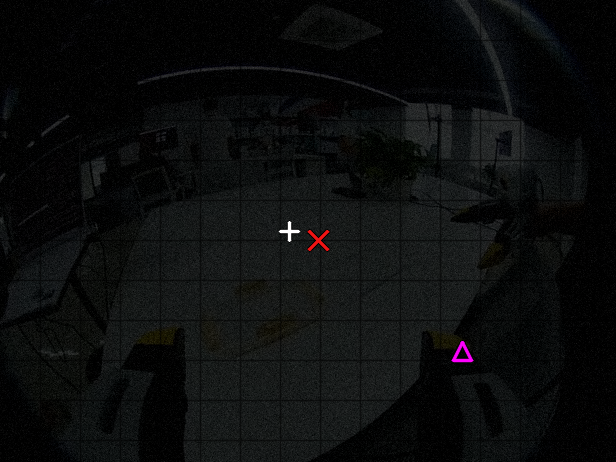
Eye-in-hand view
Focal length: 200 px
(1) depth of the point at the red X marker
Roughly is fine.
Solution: approx. 532 mm
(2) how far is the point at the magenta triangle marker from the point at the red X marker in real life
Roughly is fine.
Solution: approx. 470 mm
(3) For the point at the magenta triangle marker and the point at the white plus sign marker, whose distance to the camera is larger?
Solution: the point at the white plus sign marker
